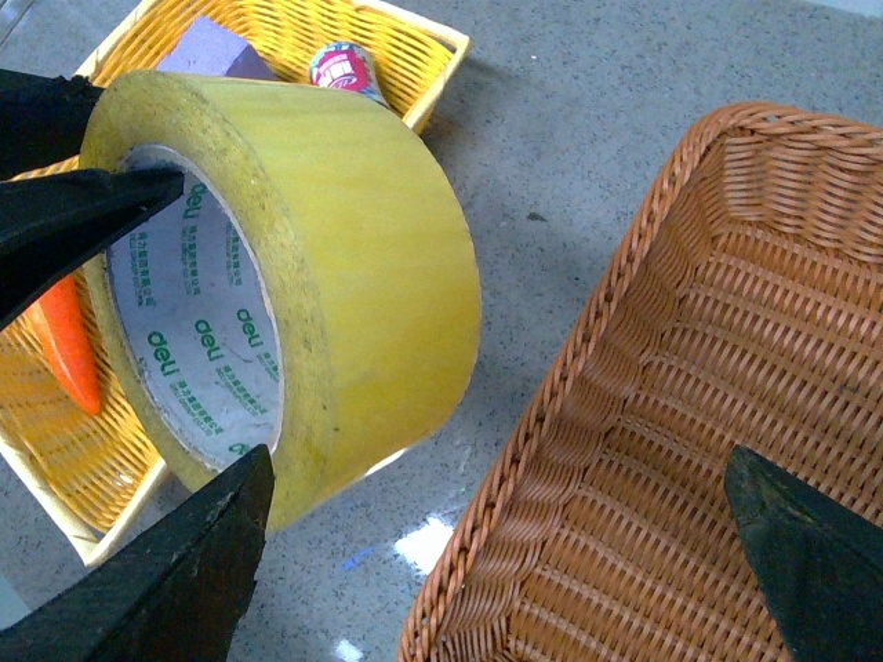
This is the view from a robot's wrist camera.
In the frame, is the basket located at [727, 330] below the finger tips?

No.

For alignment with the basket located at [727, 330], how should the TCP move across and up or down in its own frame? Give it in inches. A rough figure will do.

You'd move 6 inches to the right and 3 inches down.

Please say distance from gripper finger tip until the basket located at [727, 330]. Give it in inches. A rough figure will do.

10 inches in a straight line.

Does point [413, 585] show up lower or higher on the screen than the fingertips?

In the shot, point [413, 585] appears lower than the fingertips.

